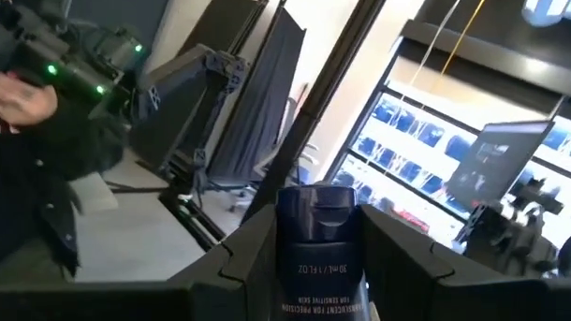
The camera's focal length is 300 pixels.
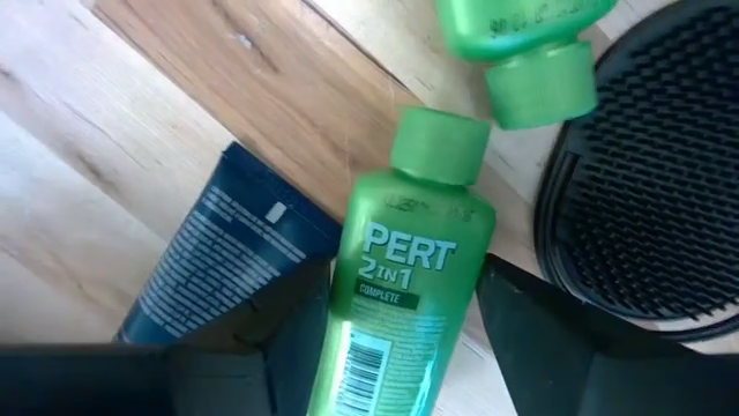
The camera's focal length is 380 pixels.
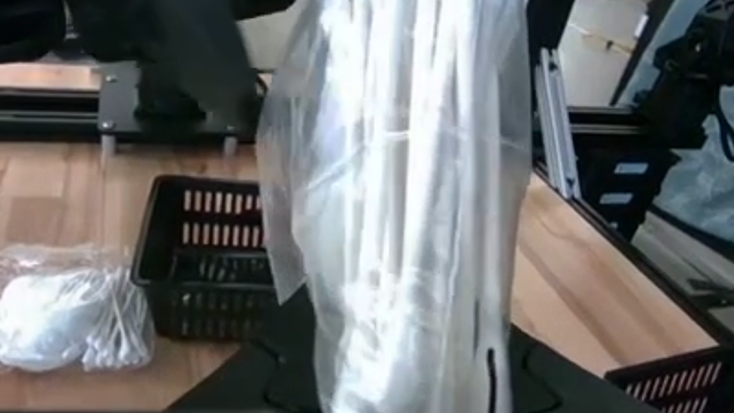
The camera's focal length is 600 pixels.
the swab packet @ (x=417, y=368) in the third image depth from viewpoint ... 6.3 cm
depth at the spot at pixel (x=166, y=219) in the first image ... 223.4 cm
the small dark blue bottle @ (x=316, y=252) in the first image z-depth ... 9.4 cm
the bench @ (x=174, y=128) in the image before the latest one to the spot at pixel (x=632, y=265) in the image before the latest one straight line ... 14.4 cm
